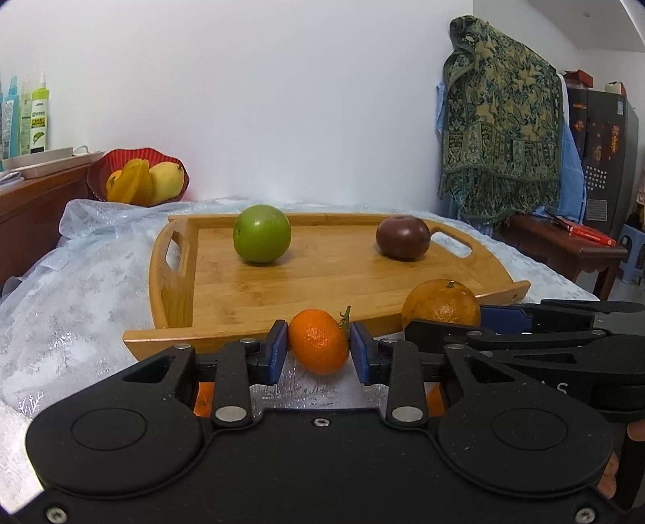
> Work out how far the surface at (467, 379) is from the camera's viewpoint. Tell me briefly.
Roughly 7.2 centimeters from the viewpoint.
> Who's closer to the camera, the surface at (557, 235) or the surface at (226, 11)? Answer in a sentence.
That would be the surface at (226, 11).
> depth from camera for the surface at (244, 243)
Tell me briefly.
Looks like 28.3 centimeters.
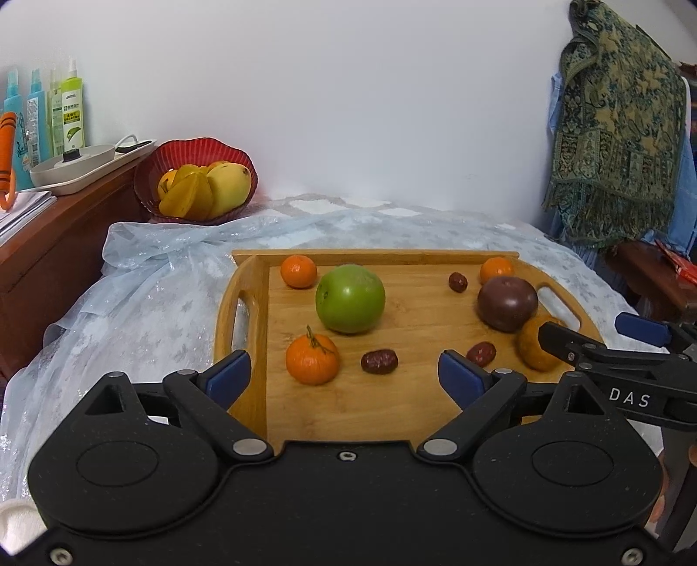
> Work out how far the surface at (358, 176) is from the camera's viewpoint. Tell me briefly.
Roughly 68.8 centimeters from the viewpoint.
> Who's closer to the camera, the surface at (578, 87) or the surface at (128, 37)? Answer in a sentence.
That would be the surface at (128, 37).
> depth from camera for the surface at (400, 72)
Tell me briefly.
Looks like 57.0 centimeters.
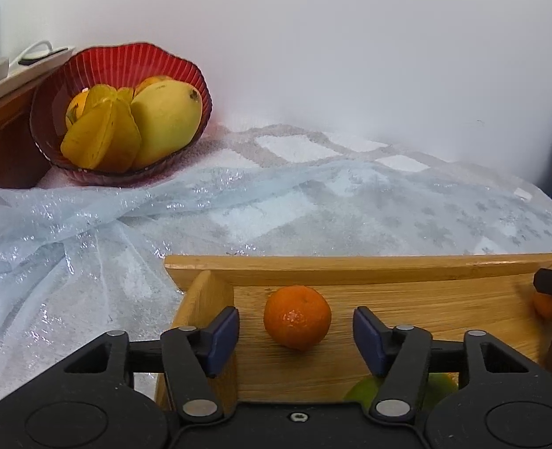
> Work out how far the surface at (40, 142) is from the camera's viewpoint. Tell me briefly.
Roughly 27.0 centimeters from the viewpoint.
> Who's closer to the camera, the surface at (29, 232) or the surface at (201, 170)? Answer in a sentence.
That would be the surface at (29, 232).
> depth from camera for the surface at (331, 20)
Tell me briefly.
Looks like 41.0 centimeters.
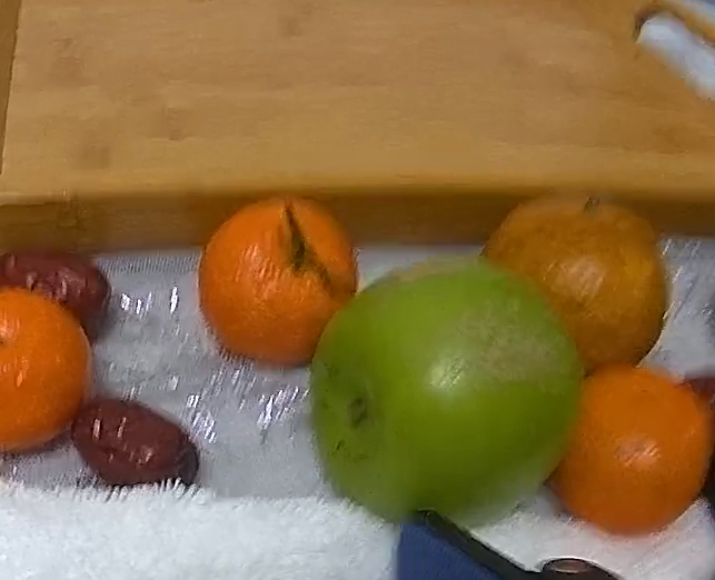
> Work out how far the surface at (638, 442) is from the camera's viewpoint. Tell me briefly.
Roughly 18.2 centimeters from the viewpoint.
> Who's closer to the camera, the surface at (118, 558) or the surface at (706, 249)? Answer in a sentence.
That would be the surface at (118, 558).
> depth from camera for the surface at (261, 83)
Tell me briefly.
Looks like 30.1 centimeters.
